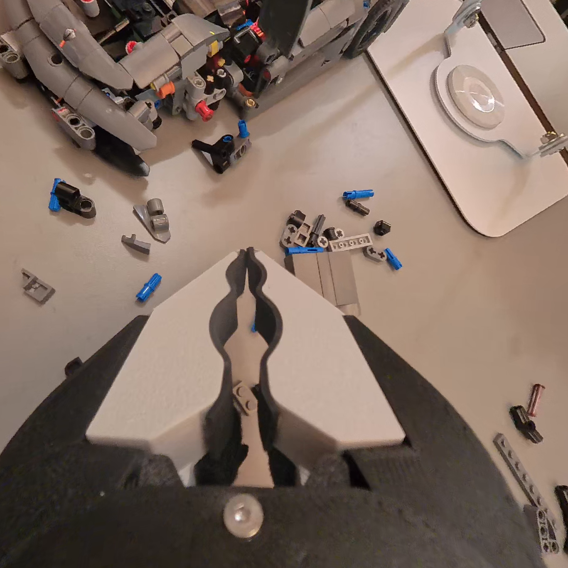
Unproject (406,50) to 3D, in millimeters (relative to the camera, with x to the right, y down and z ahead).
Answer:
(102, -199, 300)

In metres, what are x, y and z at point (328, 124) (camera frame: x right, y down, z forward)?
(0.030, -0.114, 0.244)

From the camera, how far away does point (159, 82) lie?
15.0 cm

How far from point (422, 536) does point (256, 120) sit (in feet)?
0.73

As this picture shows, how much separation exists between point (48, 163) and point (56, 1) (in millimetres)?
68

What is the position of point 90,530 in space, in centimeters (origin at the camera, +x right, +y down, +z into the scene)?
(-2.8, 3.5, 4.5)

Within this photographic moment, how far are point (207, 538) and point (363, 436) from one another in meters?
0.03

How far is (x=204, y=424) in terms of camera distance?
6.7 centimetres

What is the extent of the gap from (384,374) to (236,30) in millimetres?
192

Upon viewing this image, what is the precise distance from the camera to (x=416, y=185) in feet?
0.87

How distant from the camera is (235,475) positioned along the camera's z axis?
0.516 feet

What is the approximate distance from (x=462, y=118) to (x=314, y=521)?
334 millimetres

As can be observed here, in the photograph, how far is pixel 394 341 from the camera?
21.8 centimetres

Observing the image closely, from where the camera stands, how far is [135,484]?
0.06 meters

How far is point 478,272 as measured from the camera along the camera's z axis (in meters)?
0.27

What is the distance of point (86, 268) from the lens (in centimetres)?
15.1

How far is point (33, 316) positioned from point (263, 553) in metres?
0.14

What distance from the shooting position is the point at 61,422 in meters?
0.06
